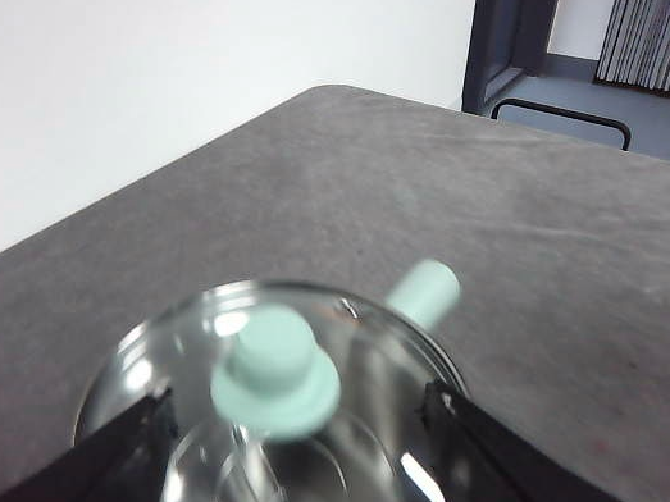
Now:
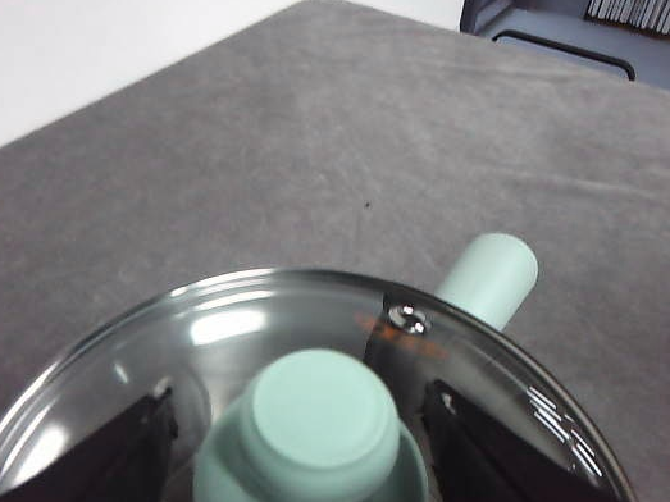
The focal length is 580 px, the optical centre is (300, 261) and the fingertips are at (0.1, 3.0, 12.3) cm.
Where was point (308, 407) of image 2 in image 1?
[269, 333]
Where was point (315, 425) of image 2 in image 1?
[272, 340]
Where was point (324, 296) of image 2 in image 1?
[296, 301]
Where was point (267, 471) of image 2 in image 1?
[247, 365]
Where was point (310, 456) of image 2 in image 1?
[267, 348]
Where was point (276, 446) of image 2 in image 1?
[251, 349]
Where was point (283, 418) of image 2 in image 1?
[256, 337]
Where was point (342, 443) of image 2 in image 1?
[285, 348]
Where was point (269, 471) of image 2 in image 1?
[249, 362]
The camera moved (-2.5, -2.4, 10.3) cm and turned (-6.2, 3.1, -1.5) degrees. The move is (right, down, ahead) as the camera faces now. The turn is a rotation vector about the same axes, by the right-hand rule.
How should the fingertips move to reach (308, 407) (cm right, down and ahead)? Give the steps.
Match in image 1: (269, 333)
Lens distortion: small
Corrected for the turn = (269, 333) rotated by (6.2, -3.1, 1.5) degrees = (237, 269)
Parallax in y = 269 - 407 = -138 px
Pixels from centre = 269 - 261 = 8 px
Depth = (focal length * move down - pixels from centre * move ahead) / parallax = (580 * (-2.4) - 8 * 10.3) / (-138) = (-1392 - 82.4) / (-138) = -1474.4 / (-138) = 10.7 cm
Right of the camera = (x - centre x) * depth / focal length = (308 - 300) * 10.7 / 580 = 0.1 cm
Down from the camera = (y - centre y) * depth / focal length = (407 - 261) * 10.7 / 580 = 2.7 cm
Offset = (right, down, depth) - fingertips = (0.1, 2.7, 10.7) - (0.1, 3.0, 12.3) = (0.0, -0.3, -1.6) cm
Would closing now pinch that exact spot? yes
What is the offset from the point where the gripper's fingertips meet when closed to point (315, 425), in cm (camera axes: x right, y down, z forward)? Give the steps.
Match in image 1: (272, 340)
Lens distortion: small
Corrected for the turn = (272, 340) rotated by (6.2, -3.1, 1.5) degrees = (240, 276)
Parallax in y = 276 - 425 = -149 px
Pixels from centre = 276 - 261 = 15 px
Depth = (focal length * move down - pixels from centre * move ahead) / parallax = (580 * (-2.4) - 15 * 10.3) / (-149) = (-1392 - 154.5) / (-149) = -1546.5 / (-149) = 10.4 cm
Right of the camera = (x - centre x) * depth / focal length = (315 - 300) * 10.4 / 580 = 0.3 cm
Down from the camera = (y - centre y) * depth / focal length = (425 - 261) * 10.4 / 580 = 2.9 cm
Offset = (right, down, depth) - fingertips = (0.3, 2.9, 10.4) - (0.1, 3.0, 12.3) = (0.2, -0.1, -1.9) cm
Would closing now pinch that exact spot? yes
